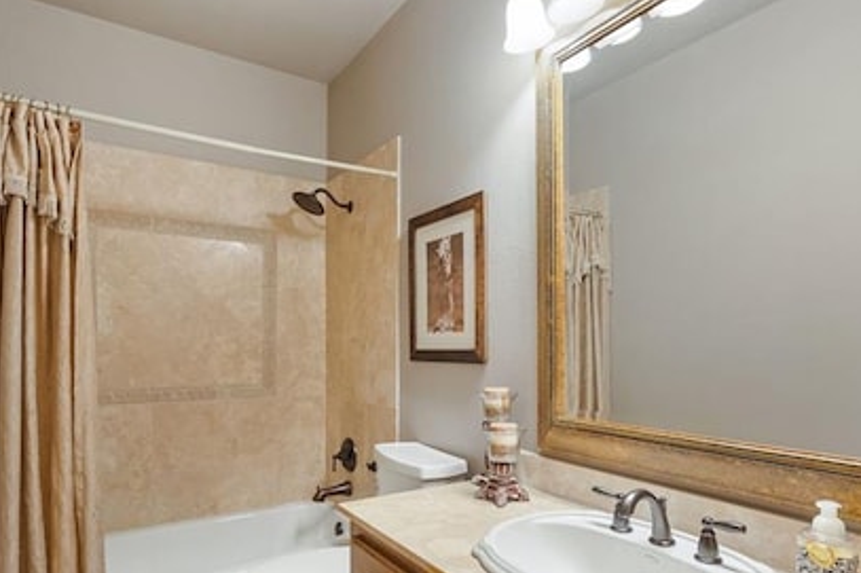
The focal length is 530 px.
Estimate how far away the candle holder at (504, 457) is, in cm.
143.8
